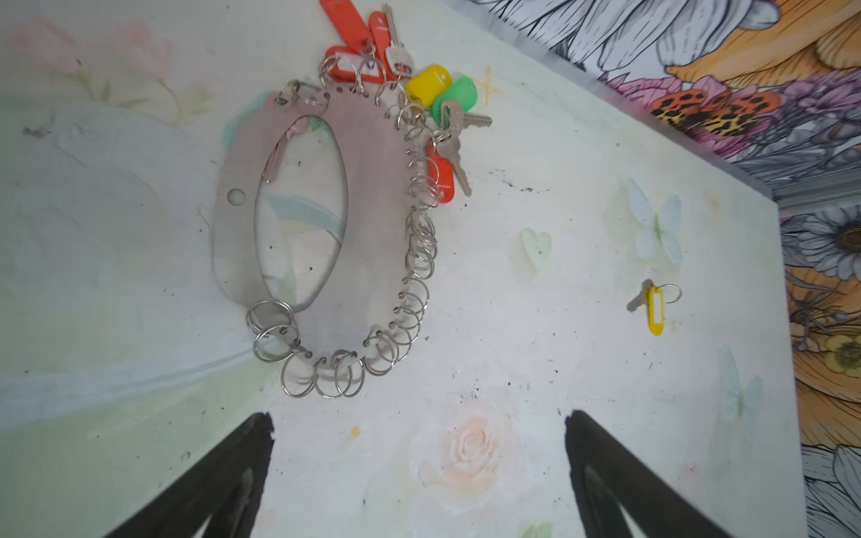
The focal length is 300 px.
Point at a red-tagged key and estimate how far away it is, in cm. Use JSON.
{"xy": [360, 38], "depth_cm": 21.5}
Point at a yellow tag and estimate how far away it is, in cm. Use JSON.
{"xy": [656, 294], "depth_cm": 32.1}
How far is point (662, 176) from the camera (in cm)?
36.1
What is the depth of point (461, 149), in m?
0.244
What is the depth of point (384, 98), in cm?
22.1
